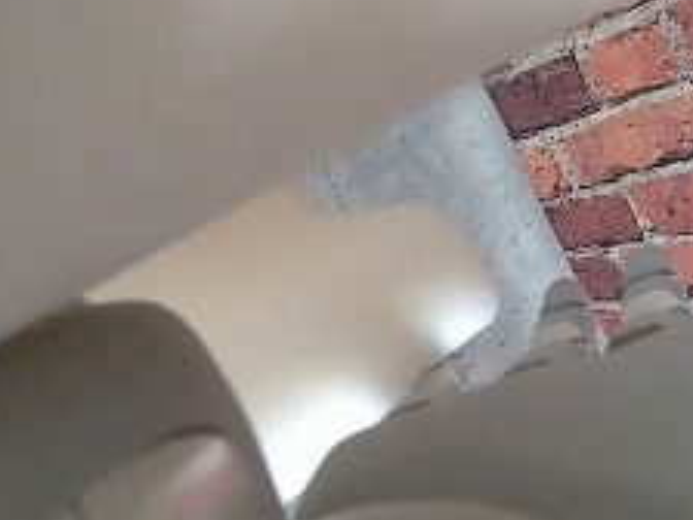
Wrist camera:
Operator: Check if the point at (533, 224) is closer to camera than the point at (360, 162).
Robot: No
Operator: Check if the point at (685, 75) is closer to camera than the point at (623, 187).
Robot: Yes
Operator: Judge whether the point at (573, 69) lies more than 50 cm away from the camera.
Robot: Yes
